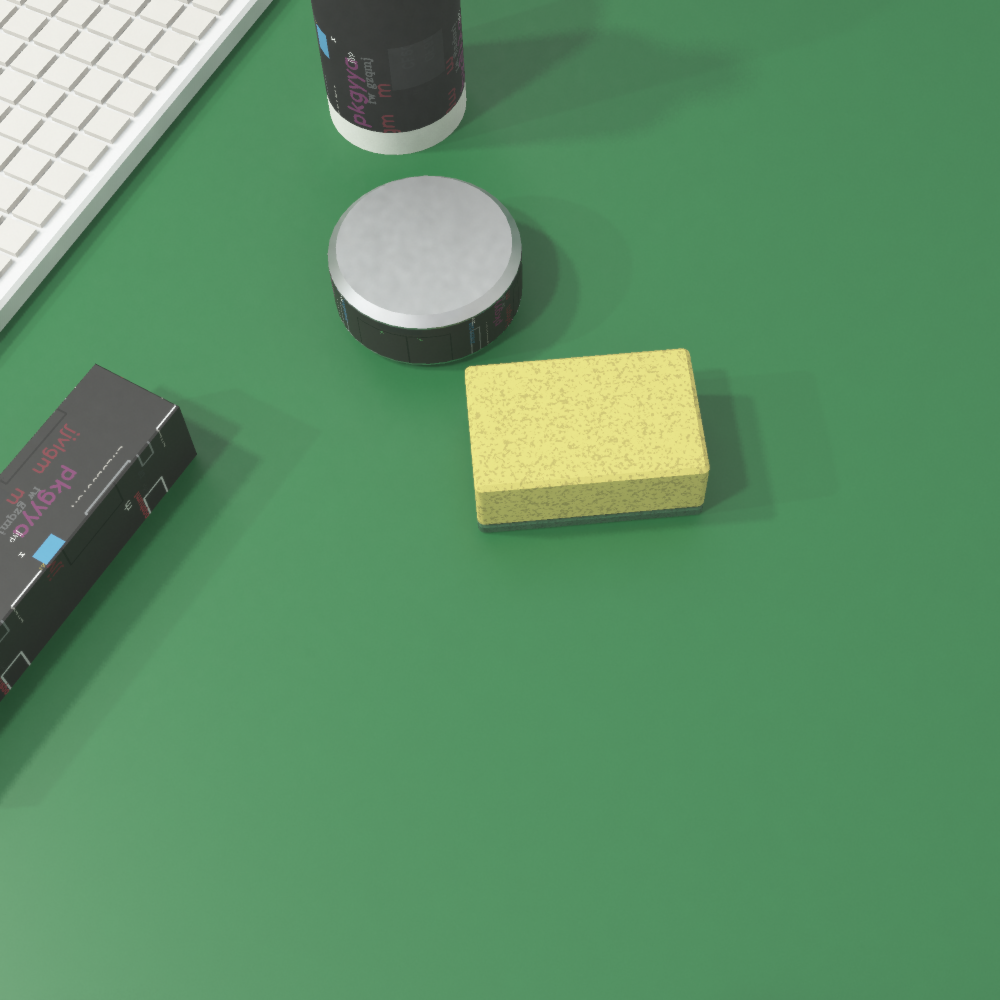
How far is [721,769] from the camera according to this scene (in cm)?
59.5

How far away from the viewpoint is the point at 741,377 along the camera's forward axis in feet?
2.246

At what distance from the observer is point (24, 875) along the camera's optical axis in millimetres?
582

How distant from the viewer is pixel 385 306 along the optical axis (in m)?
0.665

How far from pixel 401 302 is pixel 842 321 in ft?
0.647

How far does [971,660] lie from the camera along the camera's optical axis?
61.5 centimetres

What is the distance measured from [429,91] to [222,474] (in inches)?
8.12

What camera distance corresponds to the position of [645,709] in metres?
0.608

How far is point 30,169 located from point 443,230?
20.4 centimetres

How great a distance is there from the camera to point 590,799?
591 millimetres

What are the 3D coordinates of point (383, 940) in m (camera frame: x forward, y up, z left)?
(0.567, -0.159, 0.042)

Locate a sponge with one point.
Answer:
[586, 440]

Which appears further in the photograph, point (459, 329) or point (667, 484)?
point (459, 329)

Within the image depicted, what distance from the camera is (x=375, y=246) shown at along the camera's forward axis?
2.237 ft

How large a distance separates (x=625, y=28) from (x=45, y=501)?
38.3cm

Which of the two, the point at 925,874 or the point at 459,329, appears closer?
the point at 925,874

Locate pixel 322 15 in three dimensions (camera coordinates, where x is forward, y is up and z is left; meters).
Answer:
(0.695, 0.215, 0.079)
